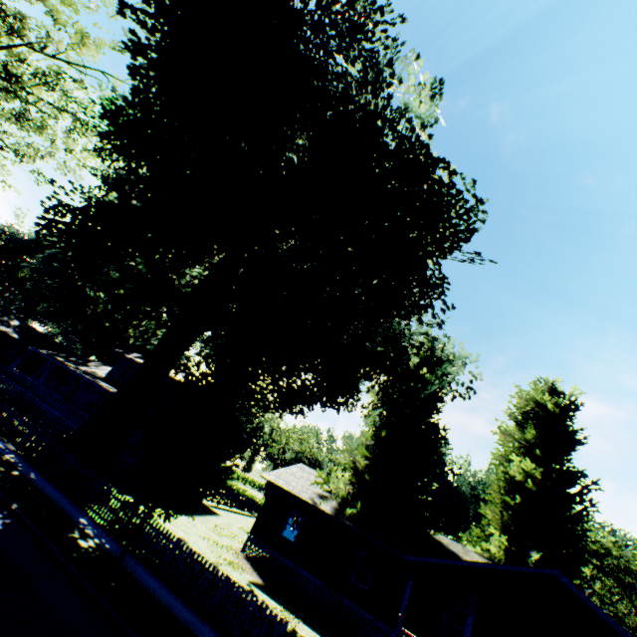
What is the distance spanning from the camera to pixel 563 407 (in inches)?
1253

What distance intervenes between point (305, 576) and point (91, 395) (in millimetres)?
27549

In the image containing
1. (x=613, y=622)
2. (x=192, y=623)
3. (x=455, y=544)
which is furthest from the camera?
(x=455, y=544)

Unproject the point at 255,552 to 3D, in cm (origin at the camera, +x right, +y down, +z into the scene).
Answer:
(-445, 1649, 2241)

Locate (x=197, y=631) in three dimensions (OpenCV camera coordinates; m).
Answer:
(-3.59, 9.29, 9.45)

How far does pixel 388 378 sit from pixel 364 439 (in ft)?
22.4

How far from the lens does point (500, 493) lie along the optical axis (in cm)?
2973

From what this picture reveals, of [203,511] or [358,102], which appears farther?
[203,511]

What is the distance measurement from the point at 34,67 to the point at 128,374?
84.2ft

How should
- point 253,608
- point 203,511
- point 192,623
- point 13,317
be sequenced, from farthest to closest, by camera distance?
1. point 13,317
2. point 203,511
3. point 253,608
4. point 192,623

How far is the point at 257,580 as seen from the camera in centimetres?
1702

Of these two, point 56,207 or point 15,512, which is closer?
point 15,512

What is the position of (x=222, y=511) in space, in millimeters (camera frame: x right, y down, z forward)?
(-9443, 18934, 31312)

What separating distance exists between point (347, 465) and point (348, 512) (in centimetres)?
496

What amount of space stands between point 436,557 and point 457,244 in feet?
48.4

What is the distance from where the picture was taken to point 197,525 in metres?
21.4

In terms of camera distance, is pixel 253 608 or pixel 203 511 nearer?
pixel 253 608

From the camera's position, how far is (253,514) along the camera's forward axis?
40969 mm

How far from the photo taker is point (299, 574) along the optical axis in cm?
1941

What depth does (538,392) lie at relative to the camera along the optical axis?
32.2m

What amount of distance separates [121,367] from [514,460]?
4133 cm

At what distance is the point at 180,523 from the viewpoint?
1972cm

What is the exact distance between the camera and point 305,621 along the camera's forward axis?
49.4ft
